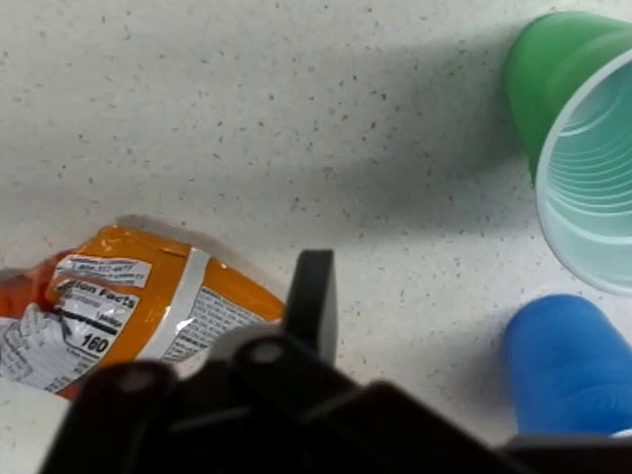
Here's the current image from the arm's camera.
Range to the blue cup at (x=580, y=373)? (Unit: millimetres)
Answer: Approximately 315 millimetres.
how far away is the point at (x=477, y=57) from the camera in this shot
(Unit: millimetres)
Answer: Approximately 326 millimetres.
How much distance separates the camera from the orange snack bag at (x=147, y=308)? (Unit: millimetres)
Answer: Approximately 321 millimetres.
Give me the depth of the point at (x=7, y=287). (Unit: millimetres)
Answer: Approximately 339 millimetres.
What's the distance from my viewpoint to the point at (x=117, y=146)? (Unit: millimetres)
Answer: Approximately 345 millimetres.
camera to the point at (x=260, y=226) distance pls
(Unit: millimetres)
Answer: Approximately 363 millimetres.
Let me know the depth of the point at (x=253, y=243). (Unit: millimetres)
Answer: Approximately 368 millimetres.
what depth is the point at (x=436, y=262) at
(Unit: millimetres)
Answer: Approximately 372 millimetres.
